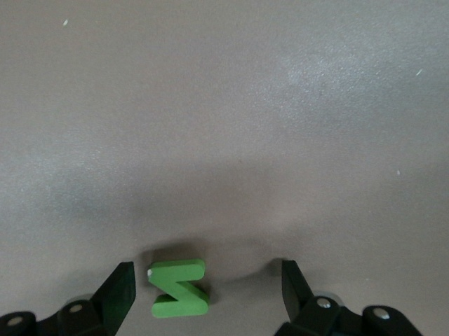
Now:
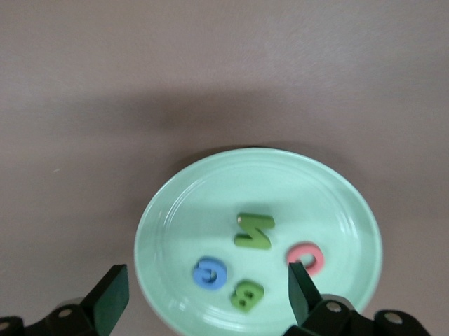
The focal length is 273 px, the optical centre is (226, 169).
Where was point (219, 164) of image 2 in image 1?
out of view
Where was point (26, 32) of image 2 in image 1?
out of view
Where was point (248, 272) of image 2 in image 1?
out of view
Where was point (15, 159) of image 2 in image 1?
[347, 71]
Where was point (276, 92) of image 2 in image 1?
out of view
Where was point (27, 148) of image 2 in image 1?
[368, 45]
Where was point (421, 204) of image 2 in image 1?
out of view
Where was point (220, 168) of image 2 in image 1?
out of view
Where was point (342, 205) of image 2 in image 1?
out of view
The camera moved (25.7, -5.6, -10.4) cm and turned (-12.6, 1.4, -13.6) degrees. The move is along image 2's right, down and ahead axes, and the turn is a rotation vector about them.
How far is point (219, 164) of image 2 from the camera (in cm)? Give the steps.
Match in image 1: out of view, so can't triangulate
Depth by eye ≈ 21.0 cm
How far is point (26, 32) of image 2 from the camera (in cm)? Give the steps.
Match in image 1: out of view, so can't triangulate
Depth by eye ≈ 20.2 cm
